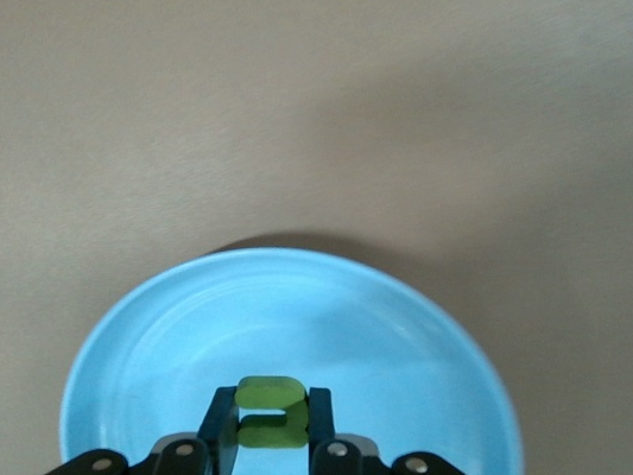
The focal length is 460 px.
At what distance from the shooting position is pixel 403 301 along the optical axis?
0.182 meters

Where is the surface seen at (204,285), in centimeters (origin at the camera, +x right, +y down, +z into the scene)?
(-4.9, 2.1, 19.8)

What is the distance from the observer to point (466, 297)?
20.2cm

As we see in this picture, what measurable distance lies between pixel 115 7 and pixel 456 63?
14.2 centimetres

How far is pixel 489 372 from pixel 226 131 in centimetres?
14.5

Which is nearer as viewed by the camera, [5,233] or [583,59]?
[583,59]

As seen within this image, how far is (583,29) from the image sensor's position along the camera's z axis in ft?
0.595

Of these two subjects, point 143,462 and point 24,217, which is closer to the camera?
point 143,462

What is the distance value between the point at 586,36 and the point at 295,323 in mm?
163

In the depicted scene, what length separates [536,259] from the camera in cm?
19.7

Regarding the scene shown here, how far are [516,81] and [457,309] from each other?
0.096m

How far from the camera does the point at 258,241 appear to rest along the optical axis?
205mm

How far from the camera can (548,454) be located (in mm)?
212

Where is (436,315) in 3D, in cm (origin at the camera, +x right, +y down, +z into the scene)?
(4.6, 3.0, 17.6)

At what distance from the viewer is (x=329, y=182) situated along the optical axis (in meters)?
0.198

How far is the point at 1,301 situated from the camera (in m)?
0.220

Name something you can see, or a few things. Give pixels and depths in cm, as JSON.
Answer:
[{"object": "green letter", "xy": [271, 392], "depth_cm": 14.6}, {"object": "blue plate", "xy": [291, 312], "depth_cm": 20.3}]
